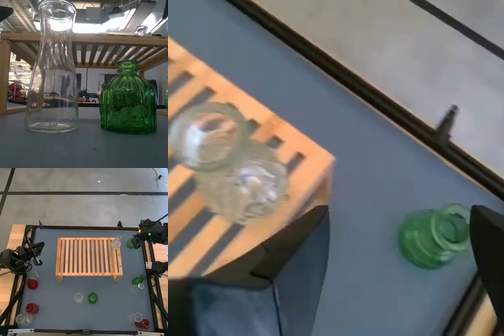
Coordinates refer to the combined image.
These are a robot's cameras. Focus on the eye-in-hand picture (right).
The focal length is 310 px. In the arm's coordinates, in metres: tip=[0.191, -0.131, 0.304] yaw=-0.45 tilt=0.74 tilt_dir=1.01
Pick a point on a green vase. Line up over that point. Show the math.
Green vase: at (437, 236)
Going straight down, the gripper lands at: (353, 267)
Gap right in the picture ≈ 0.075 m
Gap up in the picture ≈ 0.023 m
Picture right, in the arm's axes = (cos(yaw), sin(yaw)) = (cos(-0.45), sin(-0.45)) = (0.900, -0.435)
Picture up, in the arm's axes = (-sin(yaw), cos(yaw)) = (0.435, 0.900)
Move = gap right × picture right + gap up × picture up = 0.075 × (0.900, -0.435) + 0.023 × (0.435, 0.900) = (0.078, -0.012) m
Goal = tip + move = (0.191, -0.131) + (0.078, -0.012) = (0.269, -0.143) m
Length of the move = √(0.078² + (-0.012)²) = 0.079 m
Lined up already (within 0.02 m)? 0.079 ≥ 0.02, so no
